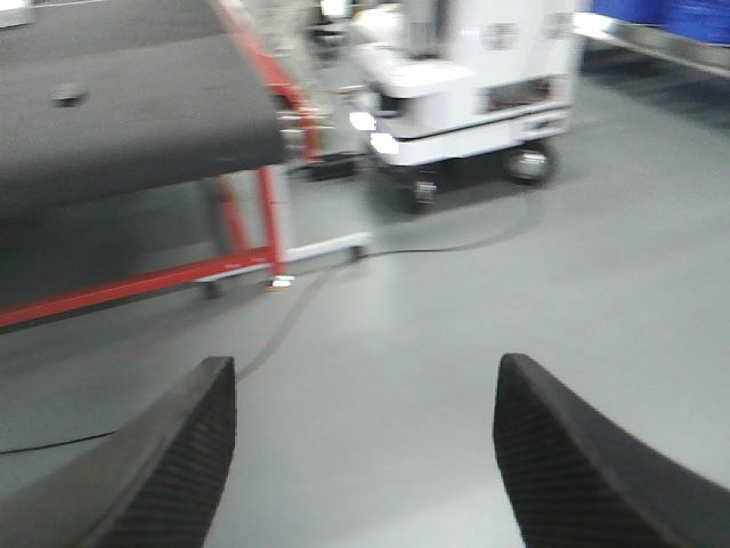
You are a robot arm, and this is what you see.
Find the depth of pixel 177,531. approx. 0.09 m
In this picture, how far from the camera is pixel 560,161? approx. 2.48 m
So how far away from us is pixel 155,488 in this picture? approx. 0.08 m
From the camera, how far is pixel 499,296? approx. 1.74 m
